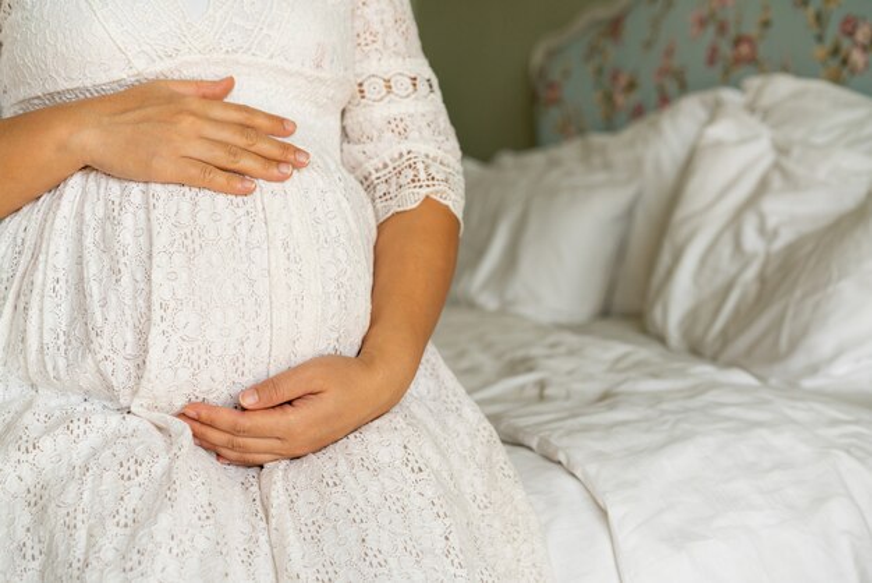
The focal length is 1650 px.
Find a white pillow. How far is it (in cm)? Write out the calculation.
Location: (659, 186)
Endpoints: (617, 314), (684, 96)
Size in the image = √((684 − 617)² + (314 − 96)²) = 228 px
Physical size ≈ 42.0 cm
Depth = focal length × physical size / size in the image = 1650 × 42.0 / 228 = 303.9 cm
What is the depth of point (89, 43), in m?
1.724
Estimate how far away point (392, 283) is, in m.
1.840
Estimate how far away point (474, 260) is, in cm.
338.5
